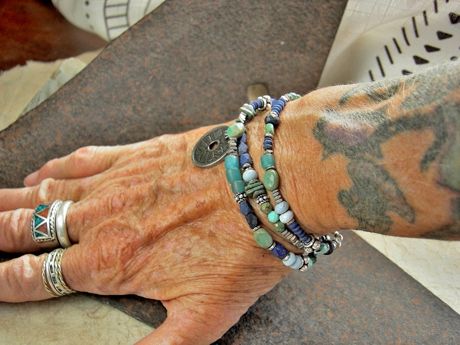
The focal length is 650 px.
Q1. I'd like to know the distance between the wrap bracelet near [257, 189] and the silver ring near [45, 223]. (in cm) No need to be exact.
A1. 10

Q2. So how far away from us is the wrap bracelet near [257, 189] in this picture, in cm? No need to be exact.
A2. 27

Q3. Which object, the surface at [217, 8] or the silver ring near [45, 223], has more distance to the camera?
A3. surface at [217, 8]

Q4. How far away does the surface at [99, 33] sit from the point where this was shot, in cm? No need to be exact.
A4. 36

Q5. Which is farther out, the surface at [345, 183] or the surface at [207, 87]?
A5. surface at [207, 87]

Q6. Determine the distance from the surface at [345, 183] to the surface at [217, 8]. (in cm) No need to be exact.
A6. 16

